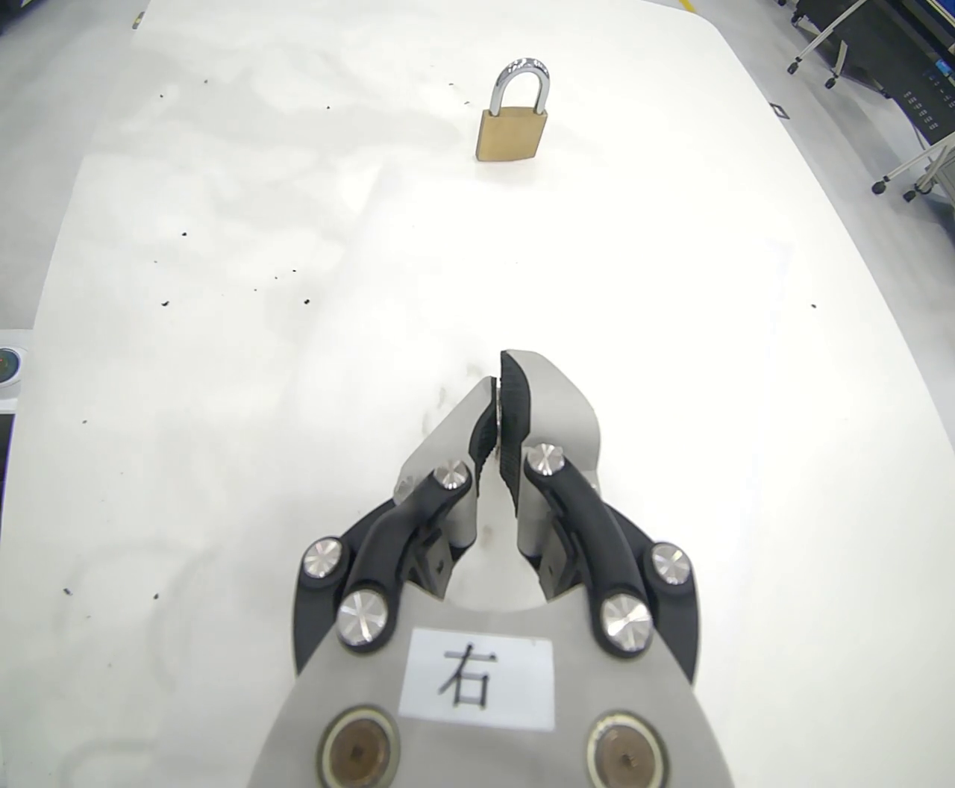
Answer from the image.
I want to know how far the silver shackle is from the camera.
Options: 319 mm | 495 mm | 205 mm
205 mm
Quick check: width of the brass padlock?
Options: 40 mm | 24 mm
40 mm
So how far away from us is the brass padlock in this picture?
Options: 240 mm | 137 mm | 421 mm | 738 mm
240 mm
